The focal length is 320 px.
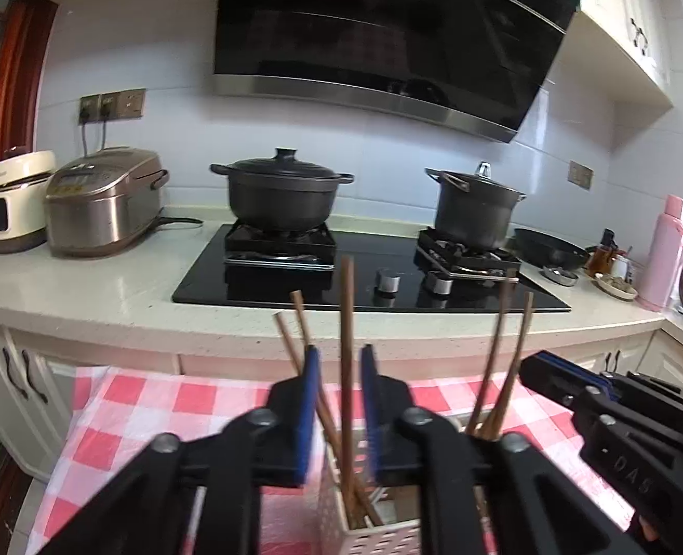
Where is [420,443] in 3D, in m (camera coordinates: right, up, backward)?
(0.021, -0.045, -0.077)

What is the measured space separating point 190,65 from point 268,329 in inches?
32.35

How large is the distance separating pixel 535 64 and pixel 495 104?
19.2 centimetres

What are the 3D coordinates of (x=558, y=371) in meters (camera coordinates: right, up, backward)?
(0.113, -0.049, -0.134)

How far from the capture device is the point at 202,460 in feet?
0.226

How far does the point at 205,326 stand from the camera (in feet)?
1.290

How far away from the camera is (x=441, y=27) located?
23.19 inches

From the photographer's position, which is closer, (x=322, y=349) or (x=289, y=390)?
(x=289, y=390)

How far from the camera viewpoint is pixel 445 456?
0.226 ft

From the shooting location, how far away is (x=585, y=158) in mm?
1031

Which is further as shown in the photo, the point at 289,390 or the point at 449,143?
the point at 449,143

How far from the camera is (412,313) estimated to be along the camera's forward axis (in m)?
0.506

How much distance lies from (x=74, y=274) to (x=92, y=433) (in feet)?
1.098

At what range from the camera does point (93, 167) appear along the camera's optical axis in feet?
1.591

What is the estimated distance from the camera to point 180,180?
0.842 m

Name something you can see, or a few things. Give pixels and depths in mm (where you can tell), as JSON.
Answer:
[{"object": "dark brown chopstick", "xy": [348, 351]}, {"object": "black stove", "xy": [366, 272], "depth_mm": 638}, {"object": "red-checked cloth", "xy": [144, 418], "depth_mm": 331}, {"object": "white slotted basket", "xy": [366, 543], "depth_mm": 146}, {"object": "taller pot", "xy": [476, 210], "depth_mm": 658}, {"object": "bench", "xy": [81, 289], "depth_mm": 413}]

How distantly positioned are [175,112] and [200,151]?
0.151 metres

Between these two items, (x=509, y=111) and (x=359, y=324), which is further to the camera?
(x=509, y=111)
